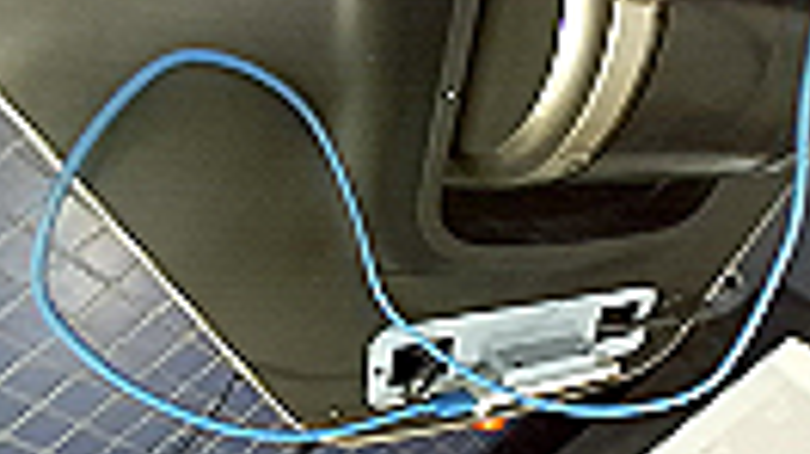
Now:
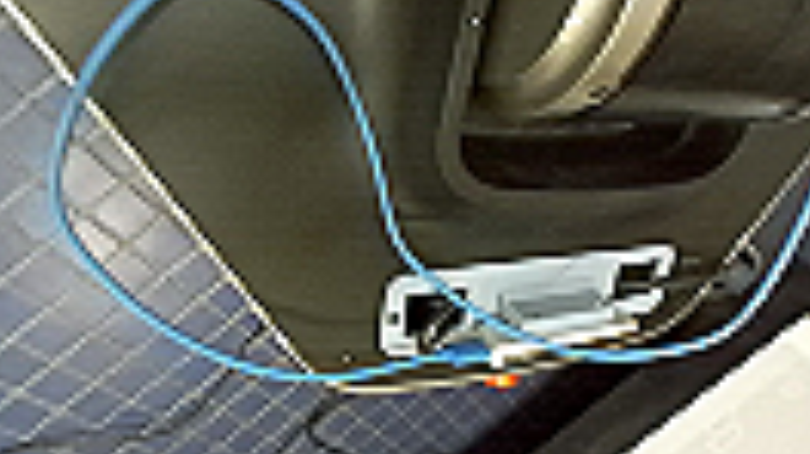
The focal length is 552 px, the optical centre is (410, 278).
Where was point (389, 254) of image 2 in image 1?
[371, 310]
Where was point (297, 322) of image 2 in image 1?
[284, 380]
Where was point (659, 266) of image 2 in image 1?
[641, 307]
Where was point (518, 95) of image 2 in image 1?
[496, 164]
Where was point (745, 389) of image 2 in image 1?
[732, 413]
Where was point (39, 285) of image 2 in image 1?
[27, 327]
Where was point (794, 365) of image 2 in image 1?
[780, 388]
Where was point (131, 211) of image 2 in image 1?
[115, 255]
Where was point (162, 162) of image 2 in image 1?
[147, 234]
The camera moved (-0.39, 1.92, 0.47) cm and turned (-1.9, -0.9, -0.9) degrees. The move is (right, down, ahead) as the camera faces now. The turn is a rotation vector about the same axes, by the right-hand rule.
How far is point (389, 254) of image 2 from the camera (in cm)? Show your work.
Match in image 1: (371, 310)
Lens distortion: small
With the camera's turn undone = (371, 310) rotated by (1.9, 0.9, 0.9) degrees = (379, 291)
Shift in y = 291 - 254 = 37 px
Pixels from centre = 291 - 278 = 13 px
Depth = (focal length * move down - pixels from centre * move ahead) / shift = (552 * 1.92 - 13 * 0.47) / 37 = (1059.84 - 6.11) / 37 = 1053.73 / 37 = 28.5 cm
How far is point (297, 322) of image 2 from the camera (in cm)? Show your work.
Match in image 1: (284, 380)
Lens distortion: small
With the camera's turn undone = (284, 380) rotated by (1.9, 0.9, 0.9) degrees = (292, 359)
Shift in y = 359 - 322 = 37 px
Pixels from centre = 359 - 278 = 81 px
Depth = (focal length * move down - pixels from centre * move ahead) / shift = (552 * 1.92 - 81 * 0.47) / 37 = (1059.84 - 38.07) / 37 = 1021.77 / 37 = 27.6 cm
